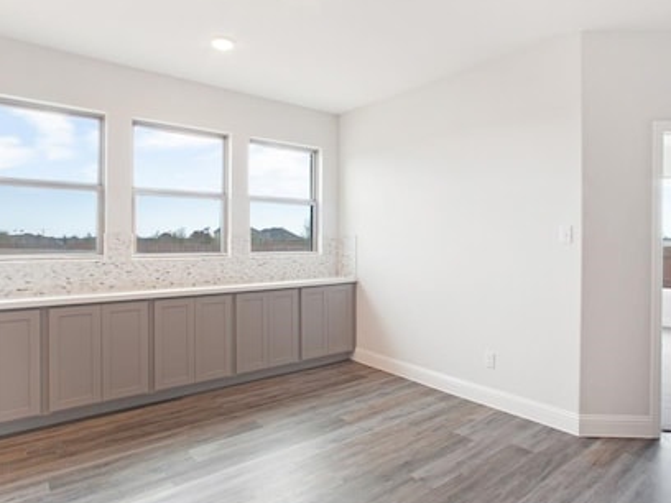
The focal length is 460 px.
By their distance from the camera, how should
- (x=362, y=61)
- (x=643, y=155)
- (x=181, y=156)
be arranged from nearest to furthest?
1. (x=643, y=155)
2. (x=362, y=61)
3. (x=181, y=156)

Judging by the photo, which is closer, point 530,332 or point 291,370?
point 530,332

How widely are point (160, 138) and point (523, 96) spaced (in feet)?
10.2

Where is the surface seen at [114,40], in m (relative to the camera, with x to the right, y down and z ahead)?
(-1.58, -1.52, 3.34)

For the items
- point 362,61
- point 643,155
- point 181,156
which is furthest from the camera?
point 181,156

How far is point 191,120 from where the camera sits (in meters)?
4.22

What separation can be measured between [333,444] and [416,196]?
2.32 metres

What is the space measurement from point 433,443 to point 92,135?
11.6 feet

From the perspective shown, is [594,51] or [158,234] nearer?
[594,51]

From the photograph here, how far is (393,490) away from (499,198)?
224cm

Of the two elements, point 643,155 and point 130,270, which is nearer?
point 643,155

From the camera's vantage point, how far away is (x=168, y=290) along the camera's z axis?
12.5 ft

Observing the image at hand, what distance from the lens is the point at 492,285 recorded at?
11.8ft

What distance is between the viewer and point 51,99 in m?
3.55

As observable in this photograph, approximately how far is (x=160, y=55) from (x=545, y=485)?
3.92 m

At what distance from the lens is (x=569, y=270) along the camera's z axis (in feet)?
10.1

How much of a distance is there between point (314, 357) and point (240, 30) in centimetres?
302

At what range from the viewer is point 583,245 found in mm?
3016

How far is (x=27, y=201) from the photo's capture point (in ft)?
11.8

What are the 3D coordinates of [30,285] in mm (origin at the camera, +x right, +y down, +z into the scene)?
(-2247, 247, 3485)

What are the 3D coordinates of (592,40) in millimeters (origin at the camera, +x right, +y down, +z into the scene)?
(1725, -1414, 2962)

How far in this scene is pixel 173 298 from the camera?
12.4ft

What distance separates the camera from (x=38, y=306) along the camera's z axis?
3.21m
